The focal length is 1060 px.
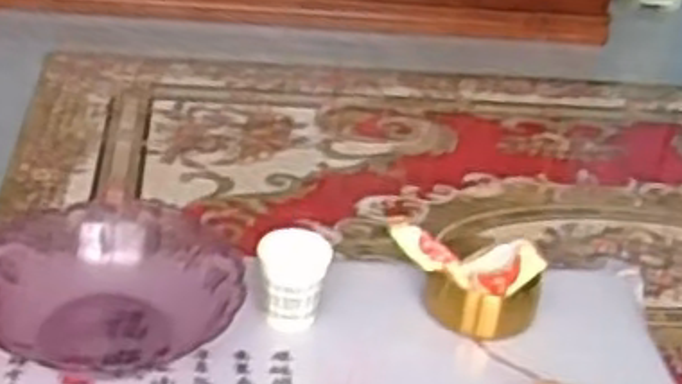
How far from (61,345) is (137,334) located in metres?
0.072

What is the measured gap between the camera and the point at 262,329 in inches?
40.37

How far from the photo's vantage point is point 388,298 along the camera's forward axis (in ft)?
3.601

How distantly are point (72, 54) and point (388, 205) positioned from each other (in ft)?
2.922

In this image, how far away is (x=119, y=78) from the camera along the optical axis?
95.49 inches

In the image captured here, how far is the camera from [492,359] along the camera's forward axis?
1.038 meters

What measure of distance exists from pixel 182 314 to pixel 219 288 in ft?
0.169

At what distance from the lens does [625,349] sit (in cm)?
110.4

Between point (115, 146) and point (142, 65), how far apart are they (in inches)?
16.74

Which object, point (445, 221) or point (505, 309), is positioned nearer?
point (505, 309)

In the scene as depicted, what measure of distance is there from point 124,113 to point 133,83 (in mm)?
188

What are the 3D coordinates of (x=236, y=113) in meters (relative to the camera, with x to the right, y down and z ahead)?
(-0.227, -0.168, 2.299)

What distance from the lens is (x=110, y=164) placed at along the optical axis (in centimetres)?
206.2

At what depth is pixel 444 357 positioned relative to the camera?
1025mm

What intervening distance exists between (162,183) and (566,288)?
1.051 meters

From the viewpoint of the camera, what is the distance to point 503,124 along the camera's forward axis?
2.464 m

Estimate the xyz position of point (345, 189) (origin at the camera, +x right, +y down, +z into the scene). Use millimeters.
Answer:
(8, -5, 2112)

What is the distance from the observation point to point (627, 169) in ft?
7.575

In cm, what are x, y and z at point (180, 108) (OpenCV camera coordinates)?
(-34.7, -18.0, 228.9)
